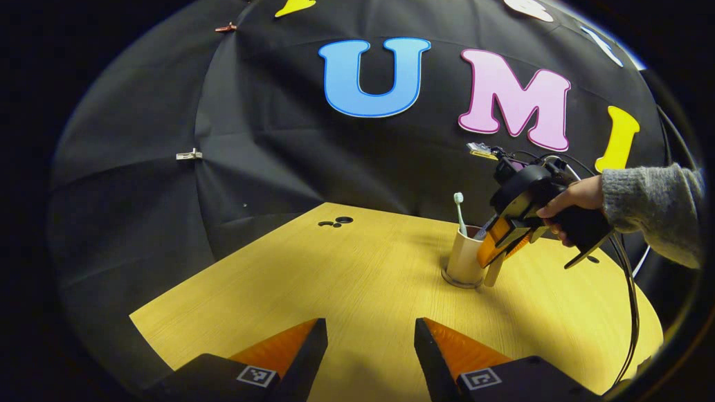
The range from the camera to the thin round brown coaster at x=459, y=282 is 36 cm.
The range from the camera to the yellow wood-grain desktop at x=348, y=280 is 38 cm.
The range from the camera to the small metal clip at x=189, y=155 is 56 cm.
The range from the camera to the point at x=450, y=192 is 66 cm.
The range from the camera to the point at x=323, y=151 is 71 cm.
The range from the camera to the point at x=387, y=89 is 55 cm.
